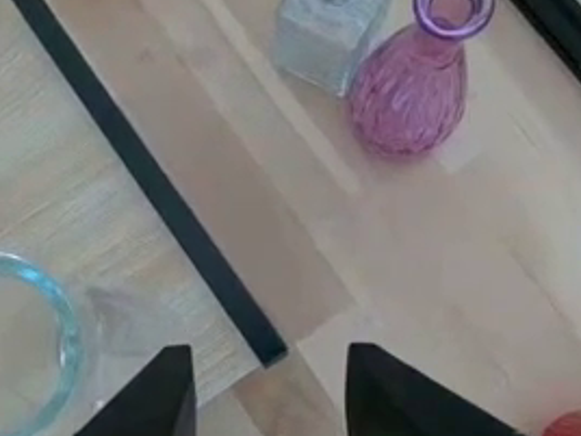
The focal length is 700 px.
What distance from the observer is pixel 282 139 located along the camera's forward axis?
46.9cm

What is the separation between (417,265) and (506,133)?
0.10m

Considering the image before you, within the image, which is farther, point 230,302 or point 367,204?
point 367,204

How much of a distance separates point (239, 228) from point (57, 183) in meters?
0.16

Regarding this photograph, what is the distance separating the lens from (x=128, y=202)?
0.31m

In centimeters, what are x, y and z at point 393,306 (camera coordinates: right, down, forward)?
(6.2, 5.6, 44.8)

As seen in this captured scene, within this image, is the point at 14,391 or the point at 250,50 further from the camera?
the point at 250,50

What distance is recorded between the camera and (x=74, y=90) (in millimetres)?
291

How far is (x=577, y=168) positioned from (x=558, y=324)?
9.8 cm

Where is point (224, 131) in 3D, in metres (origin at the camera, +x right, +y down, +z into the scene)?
(-0.045, -0.057, 0.469)

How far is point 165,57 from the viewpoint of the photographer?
0.48 meters

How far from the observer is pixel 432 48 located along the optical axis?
13.93 inches

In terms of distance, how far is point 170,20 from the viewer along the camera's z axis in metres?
0.48

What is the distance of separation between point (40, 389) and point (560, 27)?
0.38 meters

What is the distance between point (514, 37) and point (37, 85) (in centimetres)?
31.0

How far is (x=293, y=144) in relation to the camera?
0.47 metres

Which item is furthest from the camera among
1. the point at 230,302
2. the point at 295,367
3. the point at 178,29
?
the point at 178,29

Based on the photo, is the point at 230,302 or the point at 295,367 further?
the point at 295,367

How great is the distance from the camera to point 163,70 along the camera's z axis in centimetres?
47.7

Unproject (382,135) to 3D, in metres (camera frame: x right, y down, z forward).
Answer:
(0.053, -0.048, 0.436)

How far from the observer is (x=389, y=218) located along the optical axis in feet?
1.51

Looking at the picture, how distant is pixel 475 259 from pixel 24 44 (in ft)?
0.96

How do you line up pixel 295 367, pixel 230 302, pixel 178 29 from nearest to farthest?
1. pixel 230 302
2. pixel 295 367
3. pixel 178 29
